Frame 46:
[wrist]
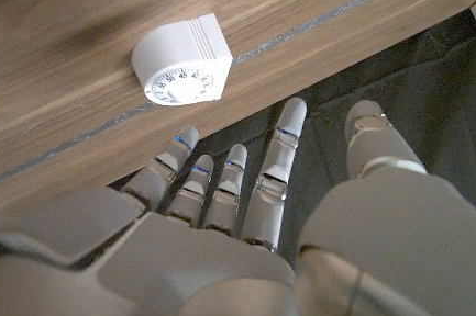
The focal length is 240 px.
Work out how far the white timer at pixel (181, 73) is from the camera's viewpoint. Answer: Roughly 227 millimeters
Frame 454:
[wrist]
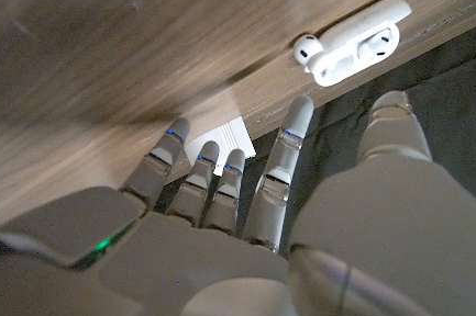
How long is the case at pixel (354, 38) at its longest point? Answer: Roughly 67 millimeters
